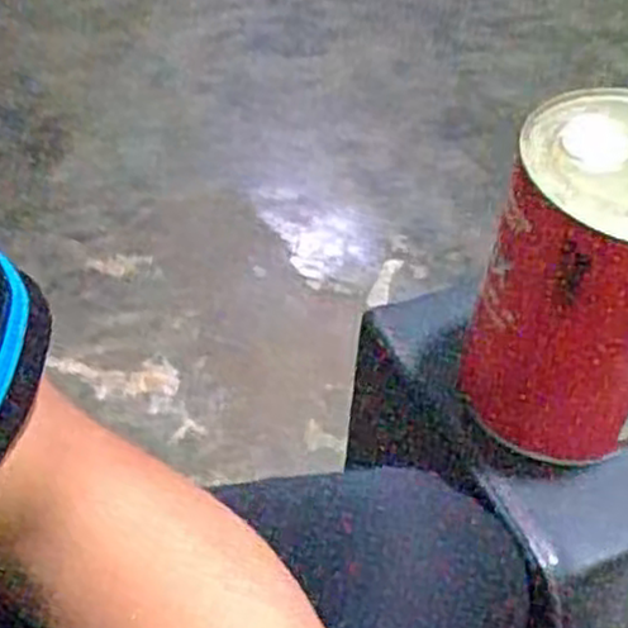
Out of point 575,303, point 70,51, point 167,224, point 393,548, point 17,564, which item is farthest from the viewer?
point 70,51

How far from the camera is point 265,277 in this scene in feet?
3.620

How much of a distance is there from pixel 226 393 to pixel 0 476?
67.5 centimetres

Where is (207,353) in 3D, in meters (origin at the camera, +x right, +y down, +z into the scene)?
(-0.116, 0.043, 1.017)

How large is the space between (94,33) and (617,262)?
4.450 ft

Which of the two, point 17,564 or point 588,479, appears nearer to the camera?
point 17,564

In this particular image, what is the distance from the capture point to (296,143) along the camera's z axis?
51.54 inches

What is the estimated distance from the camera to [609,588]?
0.439 meters

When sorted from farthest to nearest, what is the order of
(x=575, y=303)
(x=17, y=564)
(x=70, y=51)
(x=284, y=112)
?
(x=70, y=51) → (x=284, y=112) → (x=575, y=303) → (x=17, y=564)

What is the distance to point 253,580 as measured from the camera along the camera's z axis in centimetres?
33.6

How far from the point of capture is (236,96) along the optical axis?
1398mm

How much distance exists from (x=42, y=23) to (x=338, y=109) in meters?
0.596

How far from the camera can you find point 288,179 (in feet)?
4.171

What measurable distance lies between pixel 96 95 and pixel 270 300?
0.554 meters

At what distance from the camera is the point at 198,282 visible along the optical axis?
1.102 metres

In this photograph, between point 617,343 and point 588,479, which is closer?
point 617,343

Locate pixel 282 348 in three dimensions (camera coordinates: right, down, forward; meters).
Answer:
(-0.033, 0.038, 1.005)

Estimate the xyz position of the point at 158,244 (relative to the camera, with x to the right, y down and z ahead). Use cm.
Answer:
(-18.9, -8.4, 114.6)

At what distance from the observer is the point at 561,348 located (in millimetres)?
426

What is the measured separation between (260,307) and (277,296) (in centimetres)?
2.8

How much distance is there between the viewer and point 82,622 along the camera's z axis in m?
0.322

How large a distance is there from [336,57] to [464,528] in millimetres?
1225
